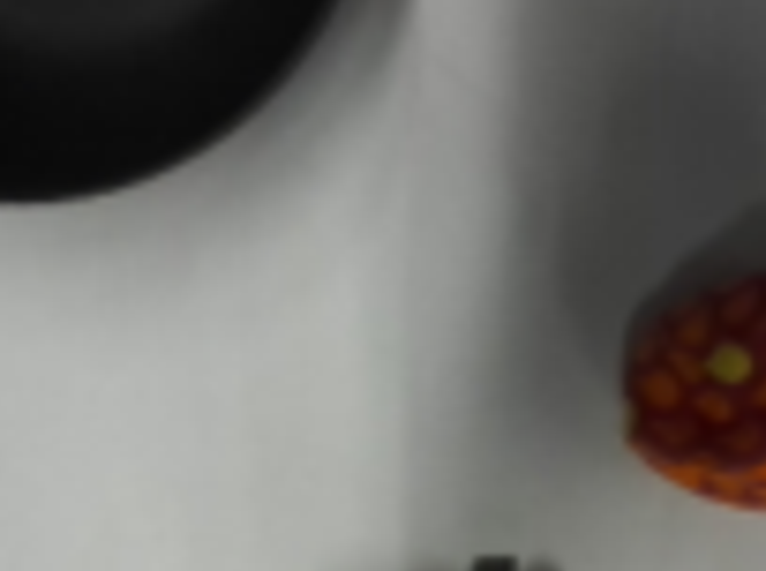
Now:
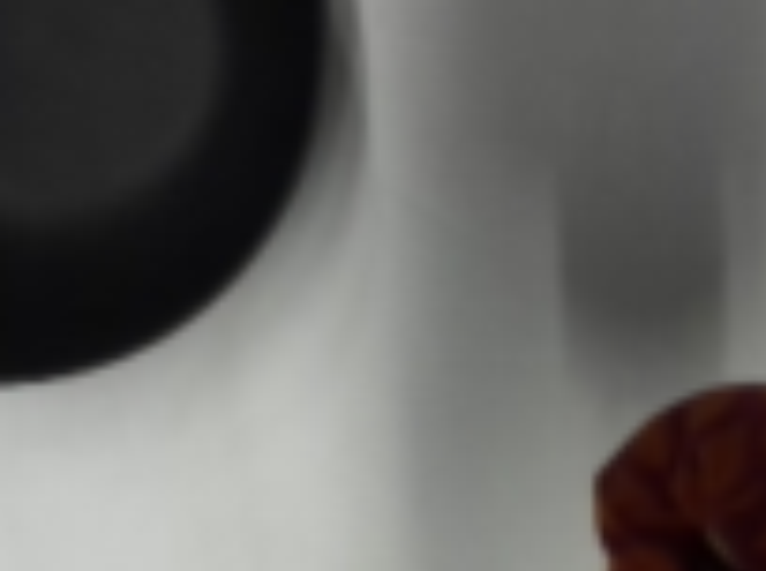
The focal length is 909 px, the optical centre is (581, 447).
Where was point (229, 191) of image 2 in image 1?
[252, 28]
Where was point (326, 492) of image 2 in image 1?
[328, 382]
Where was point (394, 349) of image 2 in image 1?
[416, 233]
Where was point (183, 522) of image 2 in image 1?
[173, 397]
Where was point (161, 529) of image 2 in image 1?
[149, 402]
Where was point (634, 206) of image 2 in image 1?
[694, 102]
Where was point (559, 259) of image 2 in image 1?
[606, 152]
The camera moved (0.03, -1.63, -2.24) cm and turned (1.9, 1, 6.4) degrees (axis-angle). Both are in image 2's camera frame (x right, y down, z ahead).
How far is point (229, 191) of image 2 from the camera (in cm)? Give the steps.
In image 1: (252, 28)
Lens distortion: small
Without the rotation = (252, 28) rotated by (-1.9, -1, -6.4) degrees = (196, 101)
Disparity in y = 101 - 191 = -90 px
Pixels from centre = 101 - 447 = -346 px
Depth = (focal length · move down - pixels from centre · move ahead) / disparity = (909 · (-1.63) - (-346) · (-2.24)) / (-90) = (-1481.67 - 775.04) / (-90) = -2256.71 / (-90) = 25.1 cm
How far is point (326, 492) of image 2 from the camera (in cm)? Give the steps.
In image 1: (328, 382)
Lens distortion: small
Without the rotation = (328, 382) rotated by (-1.9, -1, -6.4) degrees = (307, 442)
Disparity in y = 442 - 492 = -50 px
Pixels from centre = 442 - 447 = -5 px
Depth = (focal length · move down - pixels from centre · move ahead) / disparity = (909 · (-1.63) - (-5) · (-2.24)) / (-50) = (-1481.67 - 11.2) / (-50) = -1492.87 / (-50) = 29.9 cm
